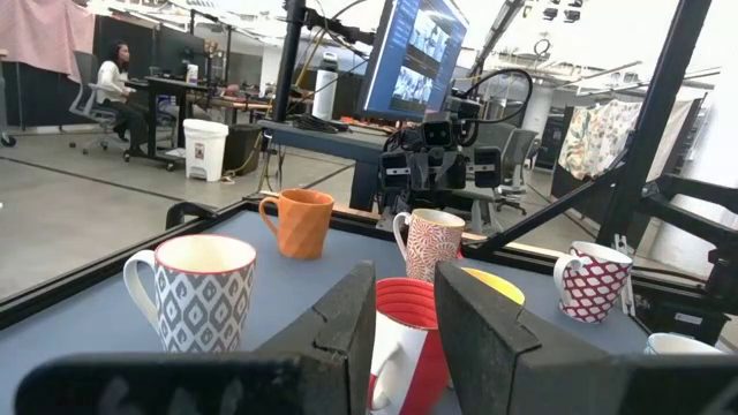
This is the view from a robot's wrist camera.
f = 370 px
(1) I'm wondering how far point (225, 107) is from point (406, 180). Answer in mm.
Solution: 4794
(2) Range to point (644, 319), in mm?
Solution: 737
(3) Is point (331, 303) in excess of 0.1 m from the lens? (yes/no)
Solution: no
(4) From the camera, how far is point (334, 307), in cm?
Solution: 7.5
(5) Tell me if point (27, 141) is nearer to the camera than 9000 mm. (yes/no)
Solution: yes
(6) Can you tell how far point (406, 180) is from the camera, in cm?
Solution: 60.9
